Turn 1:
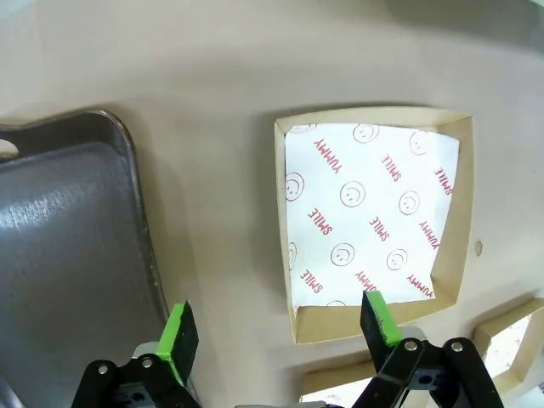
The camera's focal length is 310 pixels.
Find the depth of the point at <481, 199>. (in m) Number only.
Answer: 0.212
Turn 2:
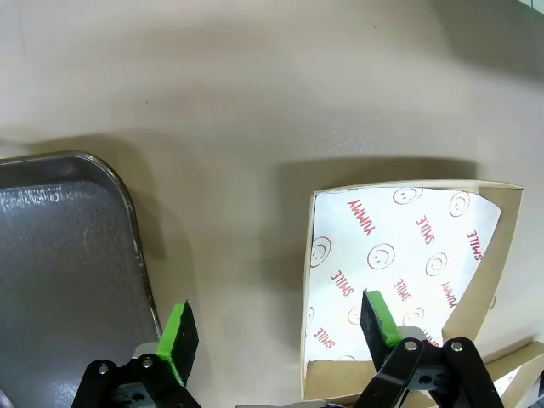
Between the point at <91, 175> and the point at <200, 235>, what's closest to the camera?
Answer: point at <91, 175>
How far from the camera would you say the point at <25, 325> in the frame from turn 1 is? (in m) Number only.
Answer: 0.198
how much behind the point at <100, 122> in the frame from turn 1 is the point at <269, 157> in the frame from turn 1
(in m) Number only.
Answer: 0.035
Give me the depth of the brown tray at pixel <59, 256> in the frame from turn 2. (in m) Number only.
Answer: 0.155
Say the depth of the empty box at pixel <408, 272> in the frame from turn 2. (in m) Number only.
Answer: 0.181
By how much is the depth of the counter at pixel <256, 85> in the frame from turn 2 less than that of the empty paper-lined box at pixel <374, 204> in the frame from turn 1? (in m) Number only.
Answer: 0.064
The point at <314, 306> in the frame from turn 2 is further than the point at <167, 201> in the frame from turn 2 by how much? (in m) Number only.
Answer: 0.029
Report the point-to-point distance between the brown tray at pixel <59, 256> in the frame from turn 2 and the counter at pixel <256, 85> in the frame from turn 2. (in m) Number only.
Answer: 0.150
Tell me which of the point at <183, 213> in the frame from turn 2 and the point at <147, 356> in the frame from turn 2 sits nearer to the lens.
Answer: point at <147, 356> in the frame from turn 2
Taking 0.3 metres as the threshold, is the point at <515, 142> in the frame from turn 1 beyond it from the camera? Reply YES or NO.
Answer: NO
